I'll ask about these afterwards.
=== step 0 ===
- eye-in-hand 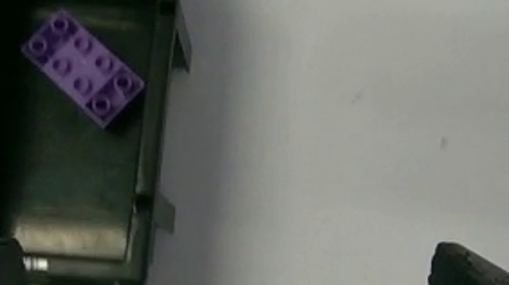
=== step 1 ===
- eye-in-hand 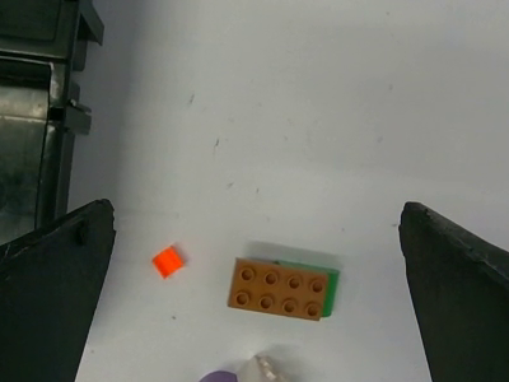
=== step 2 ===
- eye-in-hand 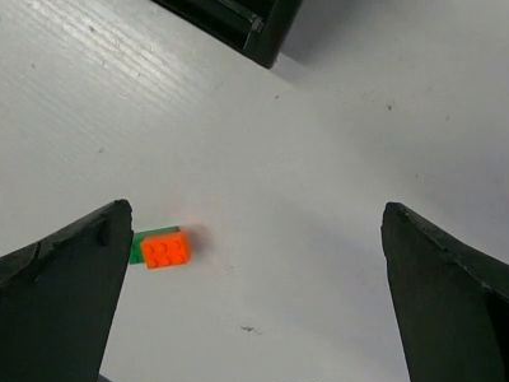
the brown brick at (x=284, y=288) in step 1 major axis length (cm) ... 6.4
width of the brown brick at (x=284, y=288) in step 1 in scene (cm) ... 3.2
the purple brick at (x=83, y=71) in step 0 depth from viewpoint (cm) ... 37.4
